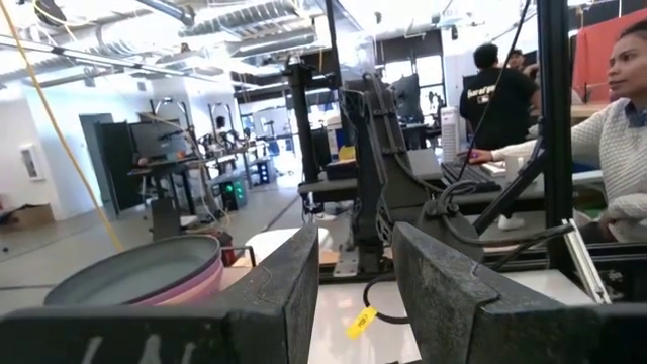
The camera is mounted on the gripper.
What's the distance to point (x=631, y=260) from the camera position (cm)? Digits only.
60.4

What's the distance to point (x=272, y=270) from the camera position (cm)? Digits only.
7.2

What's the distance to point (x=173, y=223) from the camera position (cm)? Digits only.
364.7

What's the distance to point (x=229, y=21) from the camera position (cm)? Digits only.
406.4

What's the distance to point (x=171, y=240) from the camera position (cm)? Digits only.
46.3

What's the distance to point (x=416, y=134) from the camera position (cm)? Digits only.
345.6

